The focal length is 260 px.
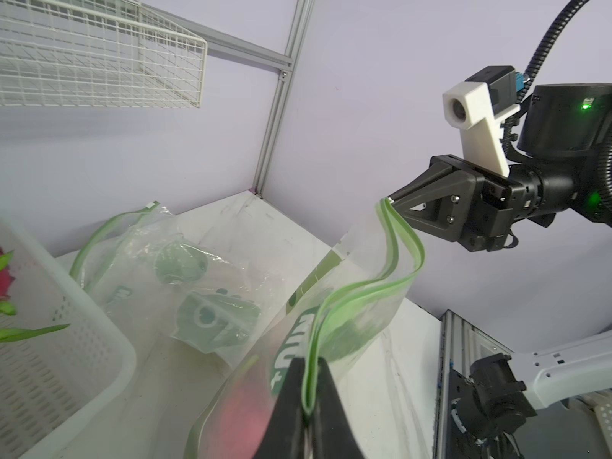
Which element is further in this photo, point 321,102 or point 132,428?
point 321,102

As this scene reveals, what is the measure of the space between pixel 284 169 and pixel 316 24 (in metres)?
0.39

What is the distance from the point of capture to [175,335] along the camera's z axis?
17.29 inches

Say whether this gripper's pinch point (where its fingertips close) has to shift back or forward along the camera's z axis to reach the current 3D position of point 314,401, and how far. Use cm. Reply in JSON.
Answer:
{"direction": "back", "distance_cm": 2.2}

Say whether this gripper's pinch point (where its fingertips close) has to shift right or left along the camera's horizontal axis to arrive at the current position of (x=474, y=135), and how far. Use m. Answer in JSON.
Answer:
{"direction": "right", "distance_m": 0.156}

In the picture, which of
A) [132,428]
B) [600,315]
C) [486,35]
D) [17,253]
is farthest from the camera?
[600,315]

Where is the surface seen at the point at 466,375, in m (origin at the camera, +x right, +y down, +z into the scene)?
(0.372, 0.315, 0.592)

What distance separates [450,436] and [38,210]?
2.600 ft

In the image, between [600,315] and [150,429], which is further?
[600,315]

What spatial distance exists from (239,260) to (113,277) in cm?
24.2

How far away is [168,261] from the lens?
0.55 metres

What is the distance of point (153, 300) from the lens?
47.3 cm

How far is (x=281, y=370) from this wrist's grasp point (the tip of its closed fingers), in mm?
56

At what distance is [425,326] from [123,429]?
0.65 meters

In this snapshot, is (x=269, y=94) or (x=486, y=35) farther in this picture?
(x=269, y=94)

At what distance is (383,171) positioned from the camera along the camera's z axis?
72.4 centimetres

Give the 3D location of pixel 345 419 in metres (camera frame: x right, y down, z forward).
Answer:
(0.010, 0.046, 0.067)

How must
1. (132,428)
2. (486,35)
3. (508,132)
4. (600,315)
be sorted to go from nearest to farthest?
(508,132)
(132,428)
(486,35)
(600,315)

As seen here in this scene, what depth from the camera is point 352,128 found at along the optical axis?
72.8 cm

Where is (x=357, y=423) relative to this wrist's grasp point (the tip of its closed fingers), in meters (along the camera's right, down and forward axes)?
(0.084, 0.252, 0.334)

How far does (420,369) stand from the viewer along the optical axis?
561 millimetres

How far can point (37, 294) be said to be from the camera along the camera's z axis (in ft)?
1.16

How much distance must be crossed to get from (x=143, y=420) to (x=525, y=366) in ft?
1.87

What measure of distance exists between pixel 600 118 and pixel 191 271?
2.048 feet

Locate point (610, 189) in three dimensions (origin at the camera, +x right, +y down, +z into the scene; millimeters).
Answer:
(283, -35, 232)

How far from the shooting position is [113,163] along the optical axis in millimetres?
499

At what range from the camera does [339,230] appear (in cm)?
85.0
